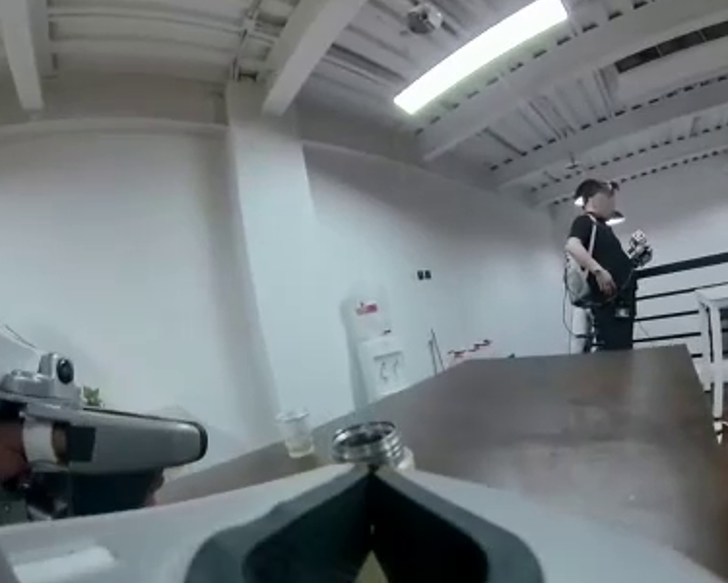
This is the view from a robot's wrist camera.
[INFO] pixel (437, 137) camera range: 293.4 cm
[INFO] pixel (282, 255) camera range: 183.0 cm
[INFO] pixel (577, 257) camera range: 140.9 cm
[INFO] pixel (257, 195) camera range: 179.7 cm
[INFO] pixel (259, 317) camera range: 167.7 cm
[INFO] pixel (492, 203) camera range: 413.4 cm
